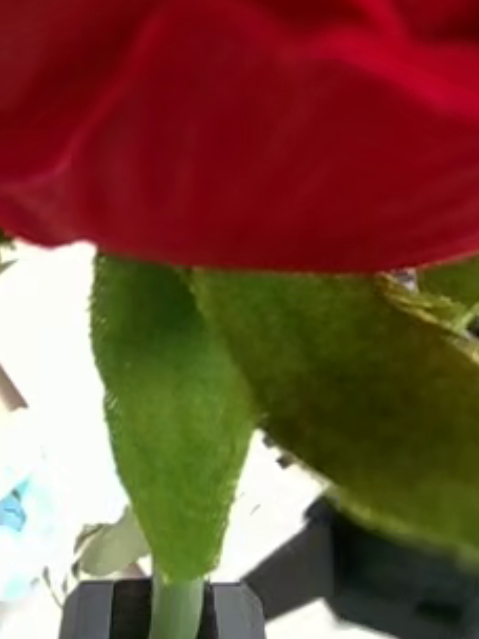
<question>Can you tell how far pixel [19, 326] is from the camera?
a. 10.1 centimeters b. 36.9 centimeters c. 70.6 centimeters d. 19.3 centimeters</question>
<answer>c.</answer>
<question>What distance is pixel [5, 415] from the camera at?
a. 214.0 centimeters b. 117.6 centimeters c. 35.6 centimeters d. 64.7 centimeters</question>
<answer>d.</answer>
<question>Where along the depth axis is pixel [30, 625], counting from the camera?
a. 77.3 centimeters b. 54.3 centimeters</question>
<answer>b.</answer>
<question>Pixel [1, 555]: less than 20 centimeters from camera?
a. Yes b. No</question>
<answer>b.</answer>
<question>is pixel [34, 629] more distant from the lens than pixel [74, 398]
a. No b. Yes</question>
<answer>a.</answer>
<question>Quick check: how far is pixel [19, 326] from pixel [34, 629]?
a. 25.6 centimeters b. 12.6 centimeters c. 52.1 centimeters d. 6.2 centimeters</question>
<answer>a.</answer>
<question>Roughly how far is pixel [11, 394] from pixel [30, 625] in the actual scene?
a. 9.0 centimeters b. 18.8 centimeters</question>
<answer>b.</answer>
